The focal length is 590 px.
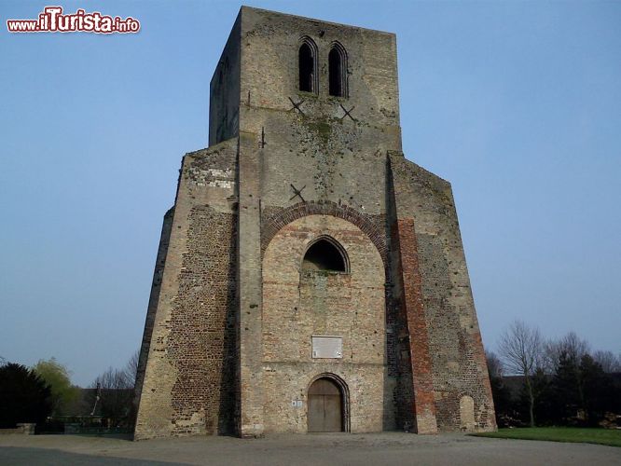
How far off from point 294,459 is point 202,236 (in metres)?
7.58

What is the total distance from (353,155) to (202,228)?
5466mm

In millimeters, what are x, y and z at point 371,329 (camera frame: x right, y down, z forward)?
(1742, 2752, 16891)

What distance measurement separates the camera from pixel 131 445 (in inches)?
519

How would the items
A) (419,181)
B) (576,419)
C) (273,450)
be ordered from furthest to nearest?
1. (576,419)
2. (419,181)
3. (273,450)

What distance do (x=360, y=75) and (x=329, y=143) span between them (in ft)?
9.61

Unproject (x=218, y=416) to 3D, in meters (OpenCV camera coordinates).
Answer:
(-2.31, 4.61, 14.91)

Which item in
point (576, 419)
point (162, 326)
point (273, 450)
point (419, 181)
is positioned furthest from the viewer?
point (576, 419)

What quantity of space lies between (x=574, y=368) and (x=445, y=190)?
1525 centimetres

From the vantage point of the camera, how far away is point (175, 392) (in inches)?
576

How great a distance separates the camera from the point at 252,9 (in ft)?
62.0

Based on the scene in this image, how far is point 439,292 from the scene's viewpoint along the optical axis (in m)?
17.5

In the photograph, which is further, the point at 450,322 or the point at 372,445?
the point at 450,322

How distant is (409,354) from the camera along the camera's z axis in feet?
52.5

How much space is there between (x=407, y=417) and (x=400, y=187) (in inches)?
265

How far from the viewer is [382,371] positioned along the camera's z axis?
54.4 ft

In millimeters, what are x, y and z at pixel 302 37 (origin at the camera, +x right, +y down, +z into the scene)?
(-259, -6391, 19375)

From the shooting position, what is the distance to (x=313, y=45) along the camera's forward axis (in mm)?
19562

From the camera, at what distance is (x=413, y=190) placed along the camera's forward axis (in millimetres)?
18438

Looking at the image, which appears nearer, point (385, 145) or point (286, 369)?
point (286, 369)

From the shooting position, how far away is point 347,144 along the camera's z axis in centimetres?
1862

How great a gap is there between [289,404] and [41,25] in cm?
1213

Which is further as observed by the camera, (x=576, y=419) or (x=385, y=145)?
(x=576, y=419)
